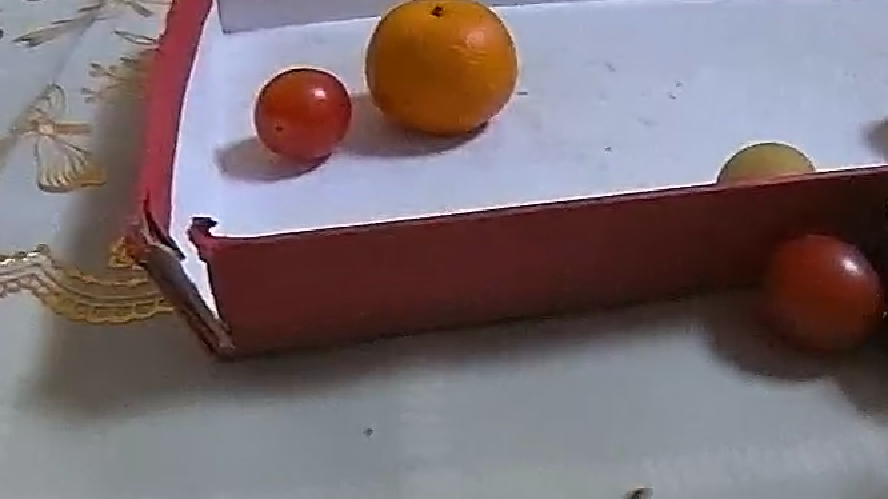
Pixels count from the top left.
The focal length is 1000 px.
- Were the orange near (x=440, y=63) and the tomato near (x=300, y=112) swapped, would the camera then see the orange near (x=440, y=63) to the right or left of the tomato near (x=300, y=112)?
- left
- Reading the image from left to right, which do you come to first, the tomato near (x=300, y=112) or the orange near (x=440, y=63)?
- the tomato
